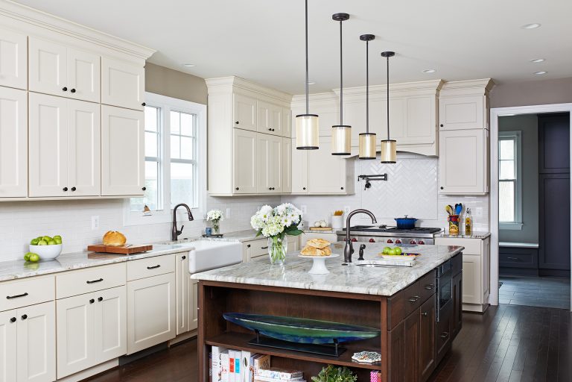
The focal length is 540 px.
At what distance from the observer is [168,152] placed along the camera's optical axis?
18.1 ft

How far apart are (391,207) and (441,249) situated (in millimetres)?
2382

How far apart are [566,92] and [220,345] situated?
5100mm

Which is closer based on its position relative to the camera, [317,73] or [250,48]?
[250,48]

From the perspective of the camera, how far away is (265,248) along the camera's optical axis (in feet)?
20.6

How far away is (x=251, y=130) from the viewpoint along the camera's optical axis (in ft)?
20.9

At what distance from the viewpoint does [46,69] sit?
3891 millimetres

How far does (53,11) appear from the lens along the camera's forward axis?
3.80 metres

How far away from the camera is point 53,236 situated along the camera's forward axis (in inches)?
163

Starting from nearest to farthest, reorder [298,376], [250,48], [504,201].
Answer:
[298,376]
[250,48]
[504,201]

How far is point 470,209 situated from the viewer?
663 centimetres

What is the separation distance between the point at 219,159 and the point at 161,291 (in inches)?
74.8

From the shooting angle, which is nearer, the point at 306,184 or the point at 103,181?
the point at 103,181

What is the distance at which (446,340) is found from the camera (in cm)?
444

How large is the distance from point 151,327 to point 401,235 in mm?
3122

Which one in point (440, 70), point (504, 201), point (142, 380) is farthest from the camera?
point (504, 201)

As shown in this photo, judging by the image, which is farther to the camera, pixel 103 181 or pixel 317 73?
pixel 317 73

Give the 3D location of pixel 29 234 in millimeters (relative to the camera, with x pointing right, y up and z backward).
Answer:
(-1944, -330, -4102)

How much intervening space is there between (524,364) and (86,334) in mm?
3441

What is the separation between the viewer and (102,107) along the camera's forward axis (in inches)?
171

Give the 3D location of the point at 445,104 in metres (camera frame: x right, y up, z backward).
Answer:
(1.91, 1.03, -6.46)

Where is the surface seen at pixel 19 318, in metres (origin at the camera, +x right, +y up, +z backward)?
(-1.69, -0.81, -3.43)

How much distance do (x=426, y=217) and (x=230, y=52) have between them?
133 inches
